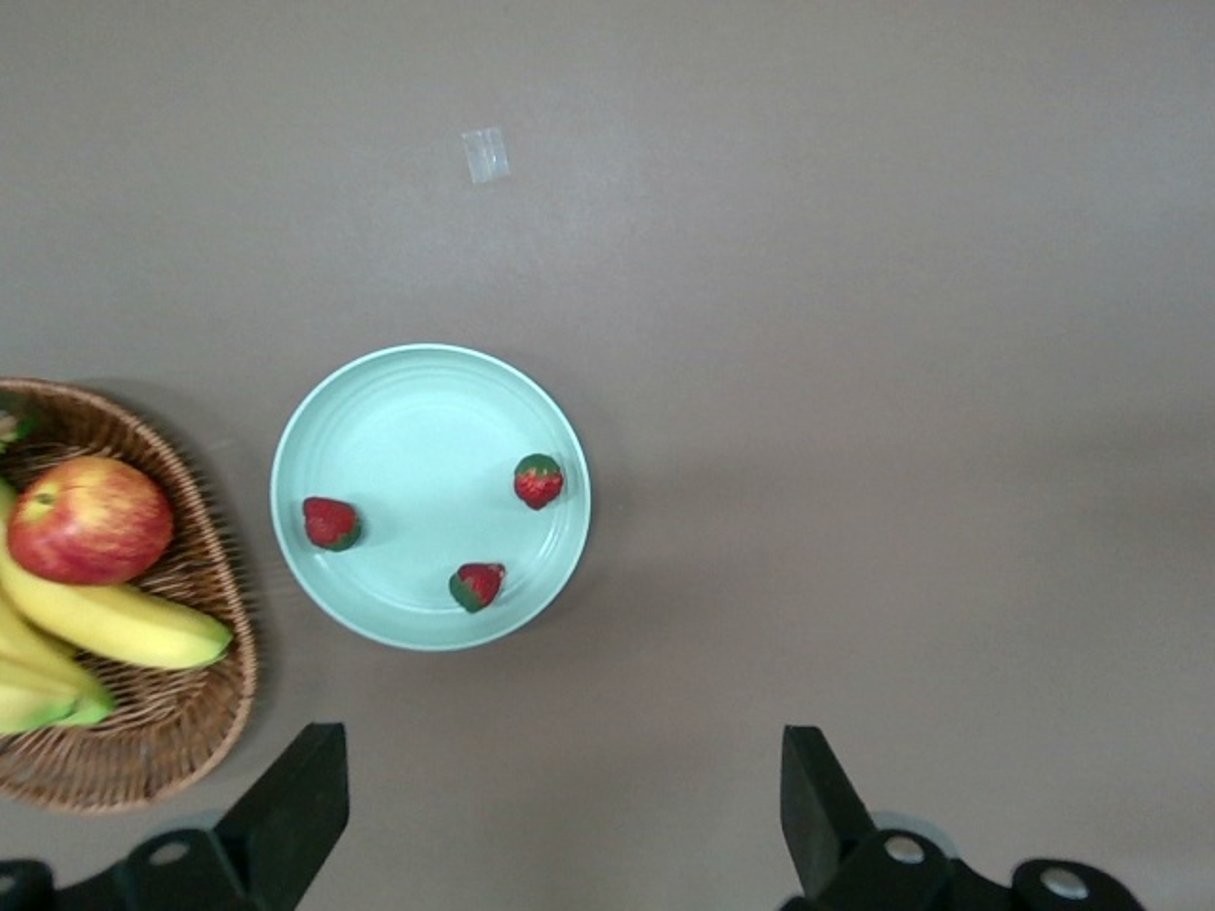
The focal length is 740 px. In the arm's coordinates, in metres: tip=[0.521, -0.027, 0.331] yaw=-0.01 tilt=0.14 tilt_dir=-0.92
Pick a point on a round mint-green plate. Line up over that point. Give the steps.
Round mint-green plate: at (414, 435)
Spot straight below the gripper: (554, 468)
Offset right in the image ≈ -0.089 m
Offset up in the image ≈ 0.020 m
Image right, in the arm's axes = (cos(yaw), sin(yaw)) = (cos(-0.01), sin(-0.01)) = (1.000, -0.010)
Image up, in the arm's axes = (-sin(yaw), cos(yaw)) = (0.010, 1.000)
Move = offset right × image right + offset up × image up = -0.089 × (1.000, -0.010) + 0.020 × (0.010, 1.000) = (-0.089, 0.021) m
New position = tip + move = (0.521, -0.027) + (-0.089, 0.021) = (0.432, -0.006) m
Length of the move = √((-0.089)² + 0.021²) = 0.091 m
Lined up before the move (within 0.02 m)? 0.091 ≥ 0.02, so no
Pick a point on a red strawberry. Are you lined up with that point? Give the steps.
Red strawberry: at (538, 475)
Spot straight below the gripper: (554, 468)
Offset right in the image ≈ -0.010 m
Offset up in the image ≈ -0.003 m
Image right, in the arm's axes = (cos(yaw), sin(yaw)) = (cos(-0.01), sin(-0.01)) = (1.000, -0.010)
Image up, in the arm's axes = (-sin(yaw), cos(yaw)) = (0.010, 1.000)
Move = offset right × image right + offset up × image up = -0.010 × (1.000, -0.010) + (-0.003) × (0.010, 1.000) = (-0.010, -0.003) m
New position = tip + move = (0.521, -0.027) + (-0.010, -0.003) = (0.511, -0.030) m
Length of the move = √((-0.010)² + (-0.003)²) = 0.010 m
Lined up (within 0.02 m)? 0.010 < 0.02, so yes
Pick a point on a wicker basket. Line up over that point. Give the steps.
Wicker basket: at (175, 722)
Spot straight below the gripper: (554, 468)
Offset right in the image ≈ -0.258 m
Offset up in the image ≈ -0.165 m
Image right, in the arm's axes = (cos(yaw), sin(yaw)) = (cos(-0.01), sin(-0.01)) = (1.000, -0.010)
Image up, in the arm's axes = (-sin(yaw), cos(yaw)) = (0.010, 1.000)
Move = offset right × image right + offset up × image up = -0.258 × (1.000, -0.010) + (-0.165) × (0.010, 1.000) = (-0.260, -0.162) m
New position = tip + move = (0.521, -0.027) + (-0.260, -0.162) = (0.261, -0.189) m
Length of the move = √((-0.260)² + (-0.162)²) = 0.306 m
Lined up before the move (within 0.02 m)? 0.306 ≥ 0.02, so no
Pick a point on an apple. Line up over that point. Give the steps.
Apple: at (90, 522)
Spot straight below the gripper: (554, 468)
Offset right in the image ≈ -0.257 m
Offset up in the image ≈ -0.012 m
Image right, in the arm's axes = (cos(yaw), sin(yaw)) = (cos(-0.01), sin(-0.01)) = (1.000, -0.010)
Image up, in the arm's axes = (-sin(yaw), cos(yaw)) = (0.010, 1.000)
Move = offset right × image right + offset up × image up = -0.257 × (1.000, -0.010) + (-0.012) × (0.010, 1.000) = (-0.257, -0.009) m
New position = tip + move = (0.521, -0.027) + (-0.257, -0.009) = (0.264, -0.036) m
Length of the move = √((-0.257)² + (-0.009)²) = 0.257 m
Lined up before the move (within 0.02 m)? 0.257 ≥ 0.02, so no
